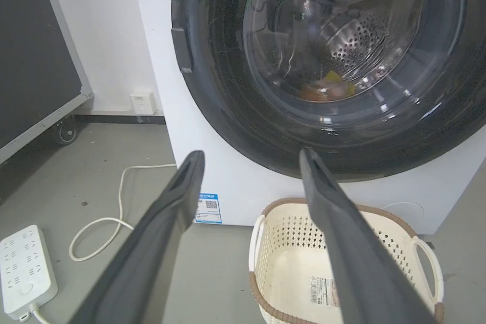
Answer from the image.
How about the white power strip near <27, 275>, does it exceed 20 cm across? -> No
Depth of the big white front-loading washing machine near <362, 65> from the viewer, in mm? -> 405 mm
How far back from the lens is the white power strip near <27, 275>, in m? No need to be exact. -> 0.52 m
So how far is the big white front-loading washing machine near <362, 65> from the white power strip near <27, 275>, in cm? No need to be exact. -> 85 cm
